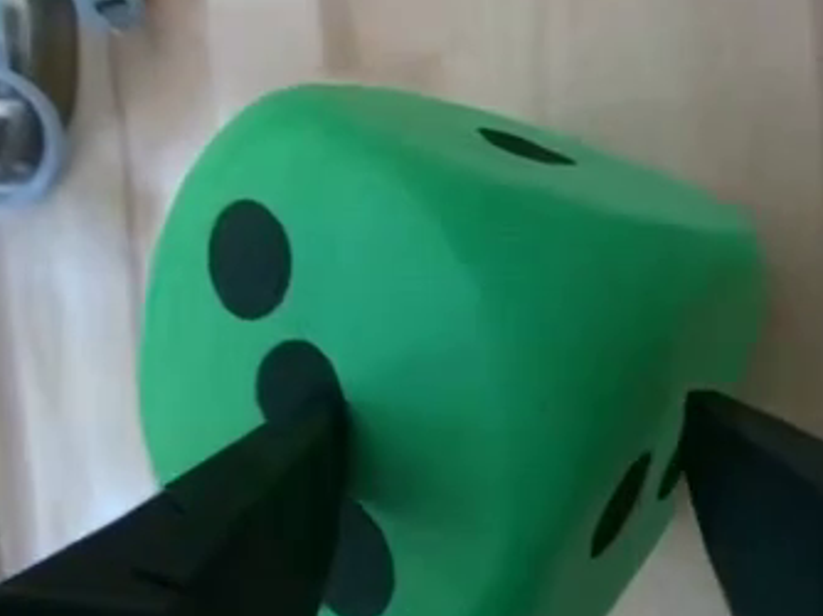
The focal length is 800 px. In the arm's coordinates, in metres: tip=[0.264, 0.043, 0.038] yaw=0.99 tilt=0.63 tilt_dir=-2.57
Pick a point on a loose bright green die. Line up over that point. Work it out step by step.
Loose bright green die: pixel (442, 360)
Going straight down, the gripper lands at: (521, 420)
Gap right in the image ≈ 0.004 m
Gap up in the image ≈ 0.014 m
Image right, in the arm's axes = (cos(yaw), sin(yaw)) = (cos(0.99), sin(0.99)) = (0.549, 0.836)
Image up, in the arm's axes = (-sin(yaw), cos(yaw)) = (-0.836, 0.549)
Move = gap right × image right + gap up × image up = 0.004 × (0.549, 0.836) + 0.014 × (-0.836, 0.549) = (-0.010, 0.011) m
Target = tip + move = (0.264, 0.043) + (-0.010, 0.011) = (0.254, 0.054) m
Length of the move = √((-0.010)² + 0.011²) = 0.015 m
Lined up before the move (within 0.02 m)? 0.015 < 0.02, so yes
